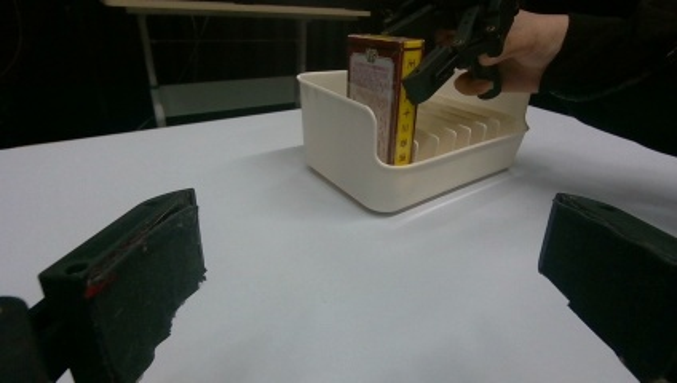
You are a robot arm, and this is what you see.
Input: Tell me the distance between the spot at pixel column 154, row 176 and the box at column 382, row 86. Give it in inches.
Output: Roughly 9.0 inches in a straight line.
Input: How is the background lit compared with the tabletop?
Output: The background is very dark, while the tabletop is much brighter.
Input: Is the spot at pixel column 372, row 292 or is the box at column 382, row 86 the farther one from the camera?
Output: The more distant is the box at column 382, row 86.
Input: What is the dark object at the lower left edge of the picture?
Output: A gripper finger
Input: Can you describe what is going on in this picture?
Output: A hand reaches in from the right with a dark gripping tool, at a thin red and yellow box standing in a cream slotted container. The container sits on a white tabletop, and two dark gripper fingers show at the left and right edges. Behind it is a dark area with another table.
